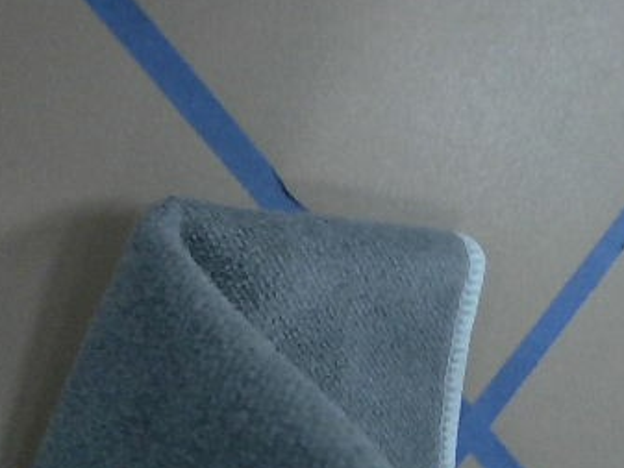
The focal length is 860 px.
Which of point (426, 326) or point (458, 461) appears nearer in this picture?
point (426, 326)

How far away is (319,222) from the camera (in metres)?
0.24

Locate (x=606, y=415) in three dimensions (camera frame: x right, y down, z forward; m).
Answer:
(0.101, 0.062, 0.298)

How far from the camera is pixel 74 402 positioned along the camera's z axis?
0.696 feet

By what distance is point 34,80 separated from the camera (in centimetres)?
21.6

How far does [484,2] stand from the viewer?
0.877 feet

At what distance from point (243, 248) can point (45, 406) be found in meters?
0.06

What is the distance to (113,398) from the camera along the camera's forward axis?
0.21m

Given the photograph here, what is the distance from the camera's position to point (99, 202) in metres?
0.22

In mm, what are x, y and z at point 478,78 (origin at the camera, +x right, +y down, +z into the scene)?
(53, -49, 269)

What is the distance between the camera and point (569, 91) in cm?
28.3

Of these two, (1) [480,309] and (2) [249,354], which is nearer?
(2) [249,354]

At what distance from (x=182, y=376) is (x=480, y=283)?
0.10 metres

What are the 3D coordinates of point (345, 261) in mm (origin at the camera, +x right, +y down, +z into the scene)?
(9, 8, 239)

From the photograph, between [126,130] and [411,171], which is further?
[411,171]

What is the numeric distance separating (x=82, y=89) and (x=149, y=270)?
0.05 meters

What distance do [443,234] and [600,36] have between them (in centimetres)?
9.6

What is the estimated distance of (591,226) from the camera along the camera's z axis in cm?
29.0

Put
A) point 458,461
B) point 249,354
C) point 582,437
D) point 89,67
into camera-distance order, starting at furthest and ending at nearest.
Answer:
point 582,437
point 458,461
point 89,67
point 249,354

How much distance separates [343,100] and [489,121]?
5.2 centimetres

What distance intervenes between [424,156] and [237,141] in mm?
60

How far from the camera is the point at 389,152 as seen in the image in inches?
10.14

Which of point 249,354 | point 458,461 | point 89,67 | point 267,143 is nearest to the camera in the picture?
point 249,354
